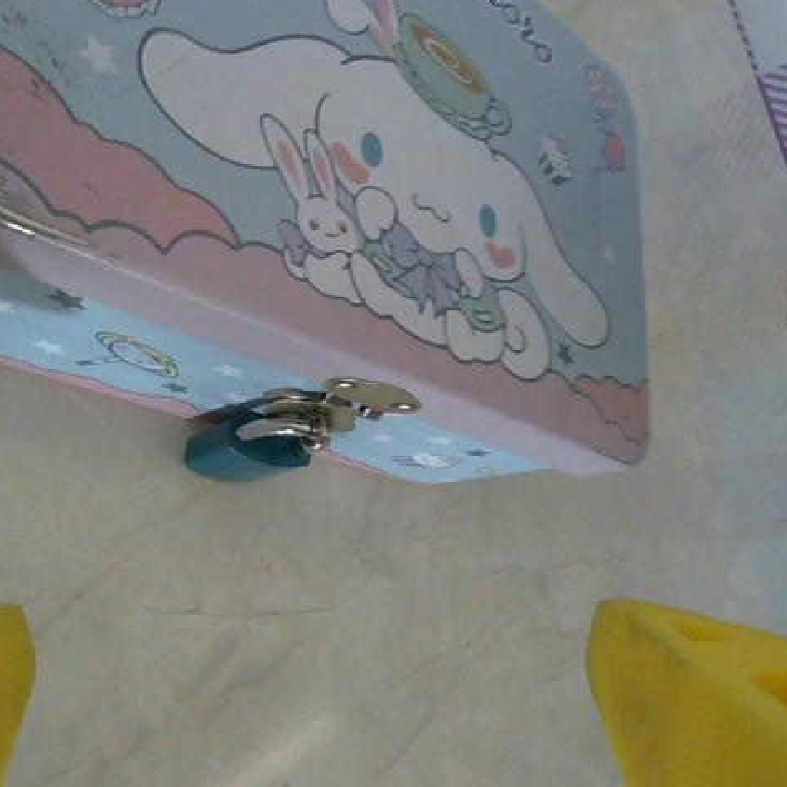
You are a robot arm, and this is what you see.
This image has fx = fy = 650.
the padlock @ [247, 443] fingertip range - 69 millimetres
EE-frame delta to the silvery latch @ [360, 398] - Right 11 millimetres, then up 13 millimetres, then forward 51 millimetres
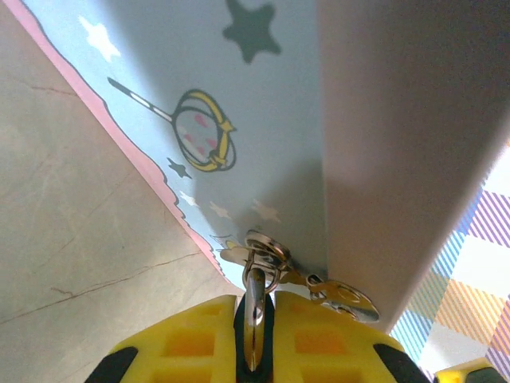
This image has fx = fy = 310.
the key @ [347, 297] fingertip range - 29 millimetres
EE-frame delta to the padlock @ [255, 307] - Right 0 millimetres, then up 14 millimetres, then back 12 millimetres
